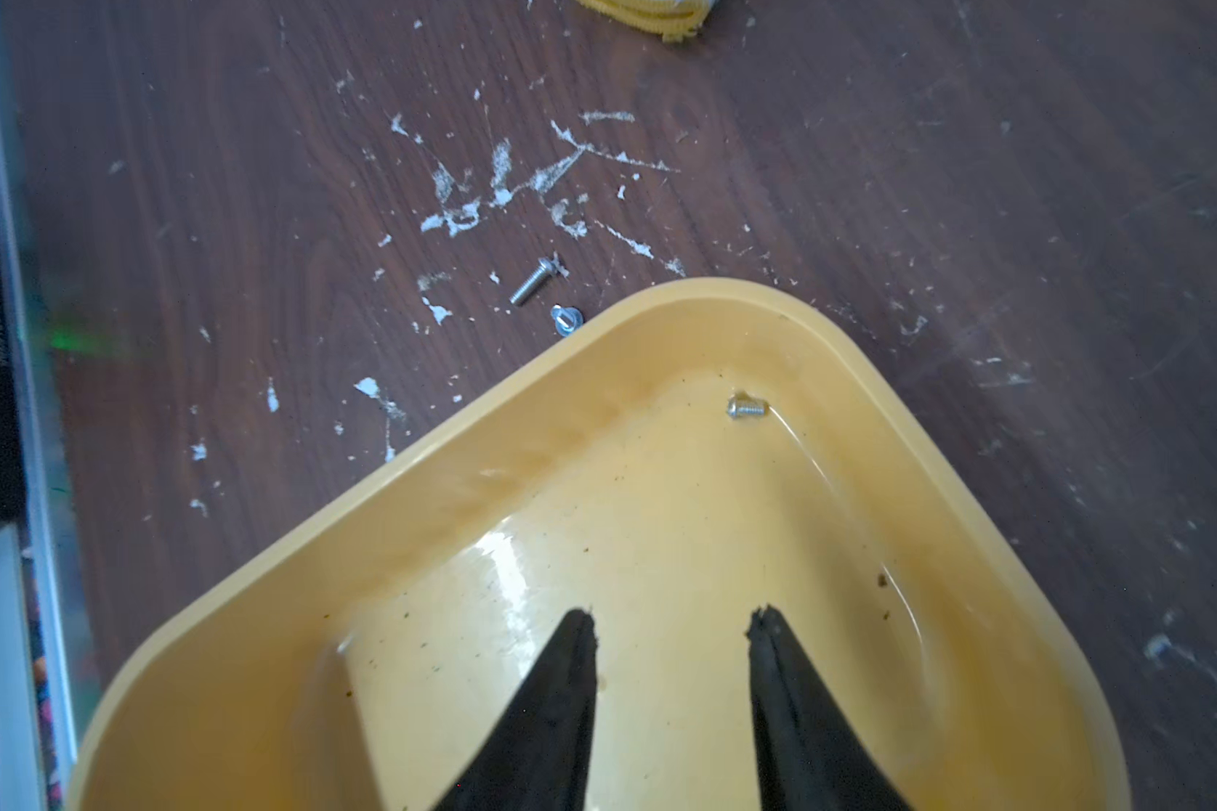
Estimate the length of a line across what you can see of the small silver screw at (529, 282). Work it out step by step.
Actual size ≈ 2.6 cm
Edge pixels: (510, 300), (556, 257)
Size in pixels = √((556 − 510)² + (300 − 257)²) = 63 px
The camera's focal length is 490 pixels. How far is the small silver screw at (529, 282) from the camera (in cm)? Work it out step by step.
Distance = focal length × actual size ÷ size in pixels = 490 × 2.6 ÷ 63 = 20.2 cm
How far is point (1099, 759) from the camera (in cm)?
10.0
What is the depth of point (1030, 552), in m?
0.163
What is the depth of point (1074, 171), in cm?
18.5
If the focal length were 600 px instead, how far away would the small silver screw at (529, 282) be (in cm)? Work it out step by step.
Distance = focal length × actual size ÷ size in pixels = 600 × 2.6 ÷ 63 = 24.8 cm
